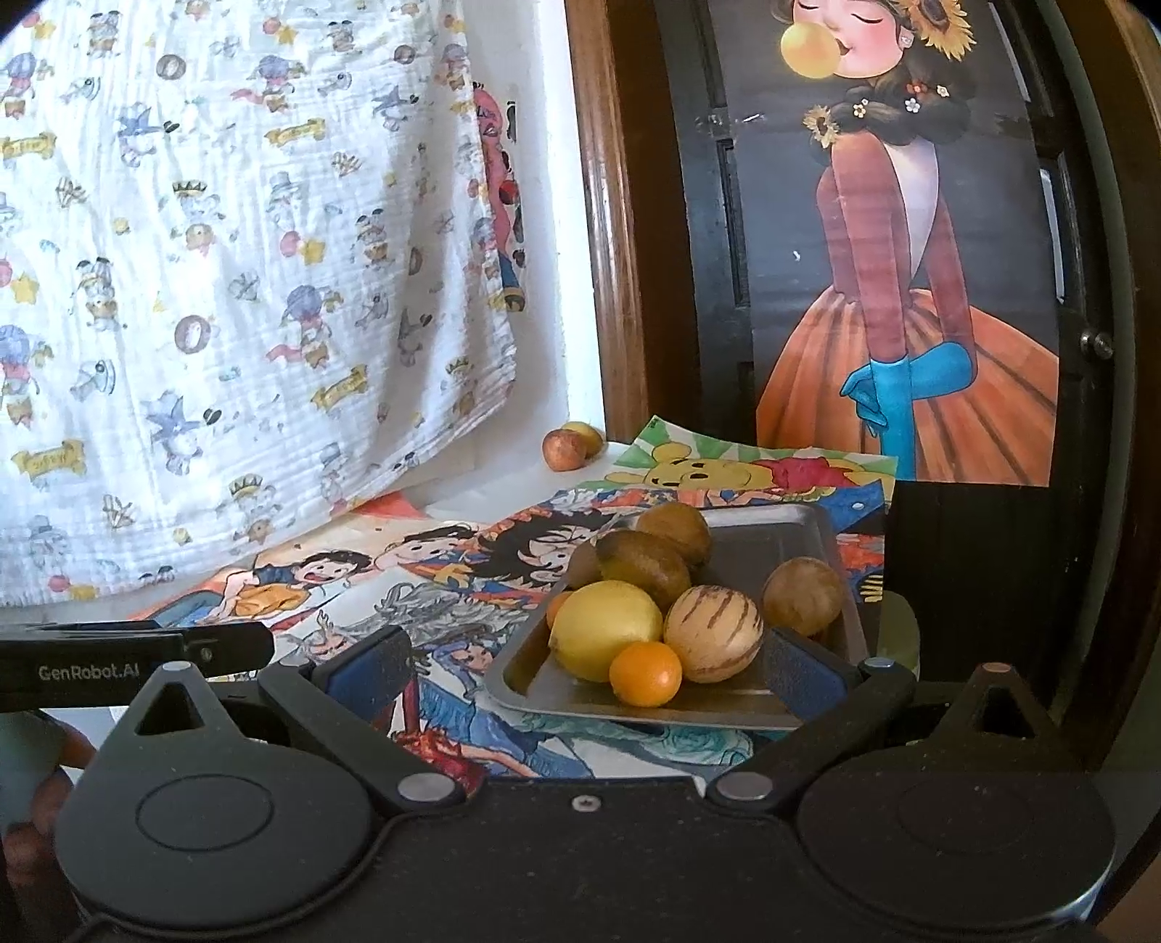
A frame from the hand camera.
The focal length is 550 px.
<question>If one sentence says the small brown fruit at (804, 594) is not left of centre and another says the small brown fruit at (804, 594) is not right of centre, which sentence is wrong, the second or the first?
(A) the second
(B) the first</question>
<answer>A</answer>
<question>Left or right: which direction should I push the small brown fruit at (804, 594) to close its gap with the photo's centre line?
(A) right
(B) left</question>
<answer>B</answer>
